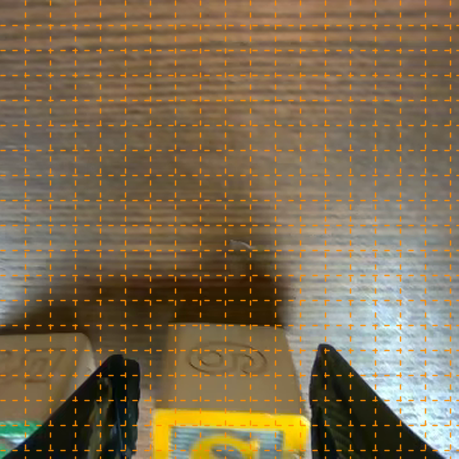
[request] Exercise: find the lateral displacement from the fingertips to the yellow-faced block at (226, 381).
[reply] Right by 4 mm.
